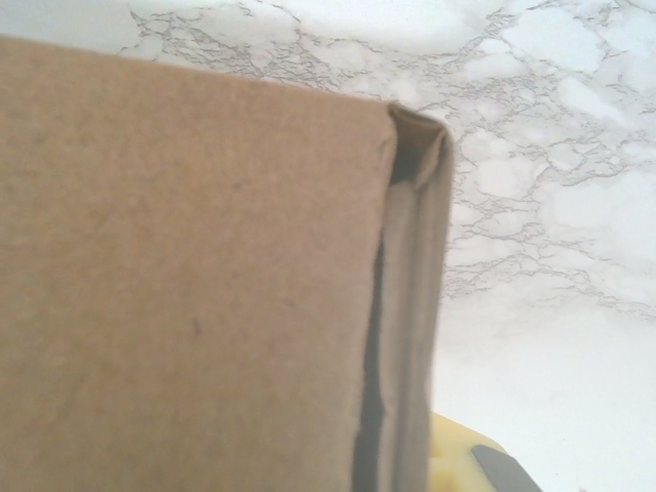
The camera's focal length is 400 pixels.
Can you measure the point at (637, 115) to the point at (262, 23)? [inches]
About 8.6 in
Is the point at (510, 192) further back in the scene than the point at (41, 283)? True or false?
True
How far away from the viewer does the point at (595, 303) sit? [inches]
About 7.7 in
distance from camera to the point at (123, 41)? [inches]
About 8.6 in
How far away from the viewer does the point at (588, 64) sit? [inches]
About 9.2 in
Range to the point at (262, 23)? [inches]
About 9.0 in
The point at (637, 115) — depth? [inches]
About 8.9 in
